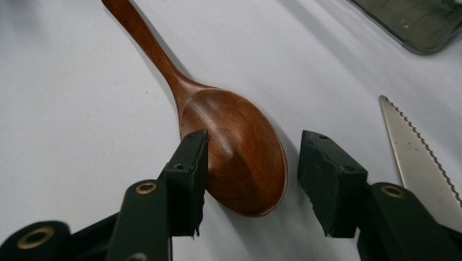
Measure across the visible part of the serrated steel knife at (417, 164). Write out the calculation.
True size ≈ 1.7 cm
Edges: (401, 176), (434, 154)
Size in the image = √((434 − 401)² + (176 − 154)²) = 40 px
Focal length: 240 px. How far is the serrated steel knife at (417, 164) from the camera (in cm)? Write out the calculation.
Depth = focal length × true size ÷ size in the image = 240 × 1.7 ÷ 40 = 10.2 cm
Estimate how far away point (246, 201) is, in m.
0.086
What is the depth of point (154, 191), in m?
0.061
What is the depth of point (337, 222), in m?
0.068
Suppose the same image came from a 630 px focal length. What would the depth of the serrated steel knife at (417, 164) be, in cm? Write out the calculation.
Depth = focal length × true size ÷ size in the image = 630 × 1.7 ÷ 40 = 26.8 cm
